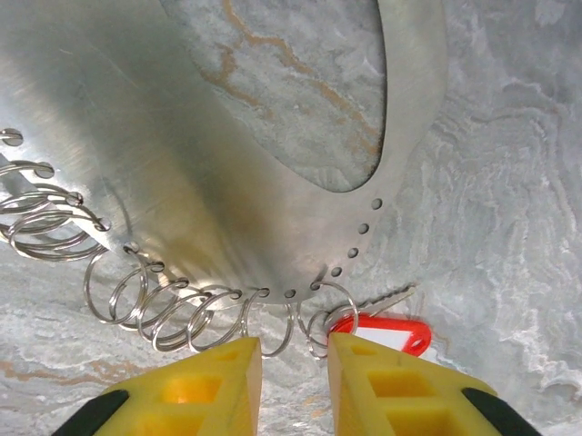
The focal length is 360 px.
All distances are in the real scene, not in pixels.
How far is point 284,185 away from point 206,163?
0.024 m

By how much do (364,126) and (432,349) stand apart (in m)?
0.107

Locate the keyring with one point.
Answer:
(342, 325)

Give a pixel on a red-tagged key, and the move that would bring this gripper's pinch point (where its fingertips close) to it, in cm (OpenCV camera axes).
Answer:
[386,331], offset (3.7, 1.1, 5.1)

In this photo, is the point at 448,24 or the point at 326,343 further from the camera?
the point at 326,343

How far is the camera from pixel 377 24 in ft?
0.326

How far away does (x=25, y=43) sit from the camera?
83 mm

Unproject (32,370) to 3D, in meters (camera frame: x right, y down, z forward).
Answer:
(-0.085, 0.050, 0.116)

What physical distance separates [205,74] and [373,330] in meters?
0.111

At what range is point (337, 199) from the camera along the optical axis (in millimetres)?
117

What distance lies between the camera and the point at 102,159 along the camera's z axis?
0.315 feet

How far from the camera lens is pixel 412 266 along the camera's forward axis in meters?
0.137

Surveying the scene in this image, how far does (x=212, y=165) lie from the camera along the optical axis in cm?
10.4

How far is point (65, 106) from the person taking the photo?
89 millimetres

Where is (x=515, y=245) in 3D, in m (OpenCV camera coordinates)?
(0.092, 0.011, 0.145)

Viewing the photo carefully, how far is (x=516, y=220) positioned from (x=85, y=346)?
6.49 inches

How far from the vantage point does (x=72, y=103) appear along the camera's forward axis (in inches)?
3.52

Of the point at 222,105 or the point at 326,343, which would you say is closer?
the point at 222,105

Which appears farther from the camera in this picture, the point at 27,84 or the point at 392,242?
the point at 392,242
